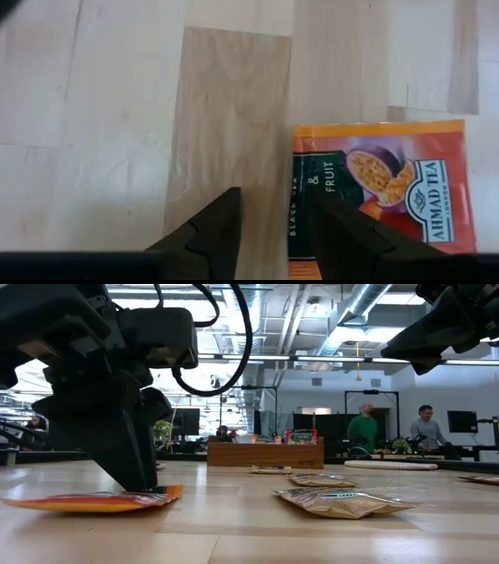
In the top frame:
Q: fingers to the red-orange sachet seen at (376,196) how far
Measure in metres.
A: roughly 0.040 metres
